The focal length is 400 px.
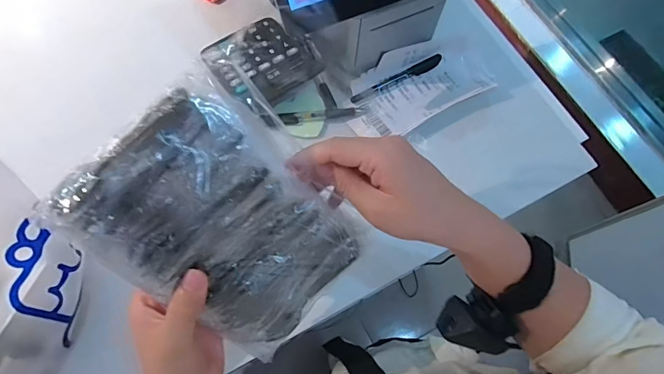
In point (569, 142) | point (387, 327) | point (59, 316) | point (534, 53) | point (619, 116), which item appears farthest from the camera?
point (534, 53)

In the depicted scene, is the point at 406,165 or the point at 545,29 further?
the point at 545,29

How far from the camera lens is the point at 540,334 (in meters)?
0.338

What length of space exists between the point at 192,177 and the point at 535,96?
0.493 m

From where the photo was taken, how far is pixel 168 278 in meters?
0.258

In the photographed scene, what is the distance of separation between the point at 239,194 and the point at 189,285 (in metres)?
0.069

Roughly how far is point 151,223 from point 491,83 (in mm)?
463

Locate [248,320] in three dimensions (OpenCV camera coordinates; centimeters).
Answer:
(-6.3, 10.1, 30.0)

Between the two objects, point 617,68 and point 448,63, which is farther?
point 617,68

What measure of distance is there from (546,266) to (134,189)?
0.988 ft

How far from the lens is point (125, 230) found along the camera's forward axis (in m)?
0.241

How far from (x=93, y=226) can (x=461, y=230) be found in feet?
0.795

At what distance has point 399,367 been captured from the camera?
1.379ft

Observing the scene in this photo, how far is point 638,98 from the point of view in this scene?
1.369 meters

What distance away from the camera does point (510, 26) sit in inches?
61.12

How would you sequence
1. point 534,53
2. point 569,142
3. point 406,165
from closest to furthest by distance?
point 406,165 → point 569,142 → point 534,53

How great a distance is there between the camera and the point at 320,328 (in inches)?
47.81

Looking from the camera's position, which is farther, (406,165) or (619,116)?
(619,116)

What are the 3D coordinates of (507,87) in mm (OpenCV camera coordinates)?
(245, -140, 556)

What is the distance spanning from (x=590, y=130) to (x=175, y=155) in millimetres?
1576

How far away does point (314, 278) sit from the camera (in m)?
0.321

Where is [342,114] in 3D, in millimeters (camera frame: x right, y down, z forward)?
(14, -96, 523)

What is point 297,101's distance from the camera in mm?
522
